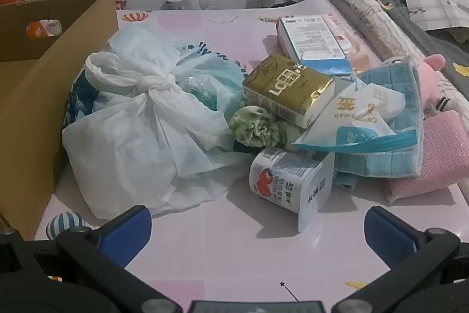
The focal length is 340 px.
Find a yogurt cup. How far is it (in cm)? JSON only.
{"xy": [288, 185], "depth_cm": 29.0}
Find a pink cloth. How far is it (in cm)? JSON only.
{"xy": [436, 158], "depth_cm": 31.5}
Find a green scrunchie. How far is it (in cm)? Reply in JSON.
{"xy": [257, 127], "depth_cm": 31.3}
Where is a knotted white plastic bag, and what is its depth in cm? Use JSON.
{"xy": [145, 136], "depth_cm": 29.3}
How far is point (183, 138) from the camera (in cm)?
31.0
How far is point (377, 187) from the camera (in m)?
0.344
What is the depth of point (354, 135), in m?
0.292
